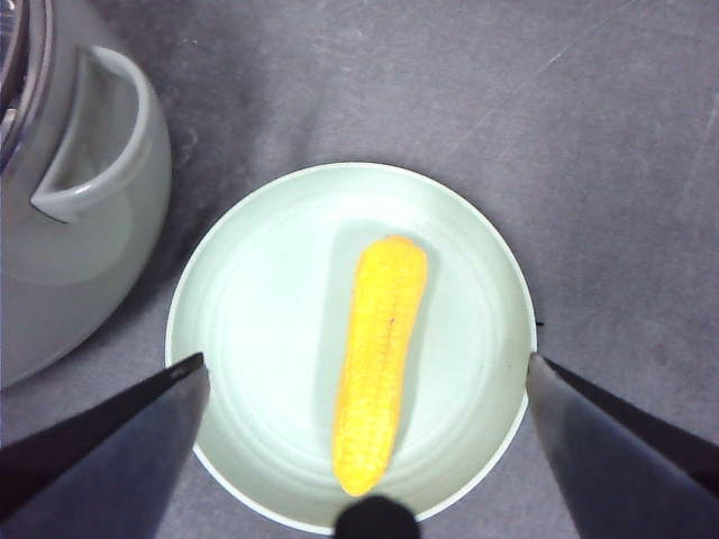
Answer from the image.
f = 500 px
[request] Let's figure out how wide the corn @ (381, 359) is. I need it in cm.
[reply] 3.2
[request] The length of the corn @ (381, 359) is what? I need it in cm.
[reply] 13.6
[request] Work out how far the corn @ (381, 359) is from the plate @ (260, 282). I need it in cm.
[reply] 9.4
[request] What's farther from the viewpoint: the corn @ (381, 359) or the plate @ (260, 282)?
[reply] plate
